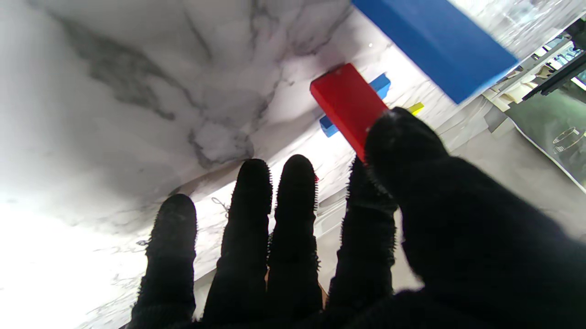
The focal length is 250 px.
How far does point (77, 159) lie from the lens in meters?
0.065

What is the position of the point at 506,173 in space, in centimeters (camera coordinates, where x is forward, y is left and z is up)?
(83.8, -74.5, -1.9)

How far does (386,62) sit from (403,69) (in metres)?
0.031

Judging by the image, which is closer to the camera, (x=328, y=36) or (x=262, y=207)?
(x=328, y=36)

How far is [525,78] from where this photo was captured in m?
2.297

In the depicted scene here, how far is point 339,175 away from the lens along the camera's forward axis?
0.407 meters

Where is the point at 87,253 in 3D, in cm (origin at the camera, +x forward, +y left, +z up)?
(11.5, 9.2, -4.0)

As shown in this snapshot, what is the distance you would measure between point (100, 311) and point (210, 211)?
0.606 feet

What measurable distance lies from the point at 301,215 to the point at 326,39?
2.76 inches

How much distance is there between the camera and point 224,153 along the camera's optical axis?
0.360 ft

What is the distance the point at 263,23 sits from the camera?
2.50 inches

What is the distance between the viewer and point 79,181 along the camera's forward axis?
0.238ft

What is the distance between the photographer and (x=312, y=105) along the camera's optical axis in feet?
0.399

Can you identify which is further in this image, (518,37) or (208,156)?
(518,37)

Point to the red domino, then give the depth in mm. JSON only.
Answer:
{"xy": [348, 102], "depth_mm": 98}

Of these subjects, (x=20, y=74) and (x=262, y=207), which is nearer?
(x=20, y=74)

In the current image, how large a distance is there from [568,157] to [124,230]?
123.00 inches

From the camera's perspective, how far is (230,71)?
0.070 metres
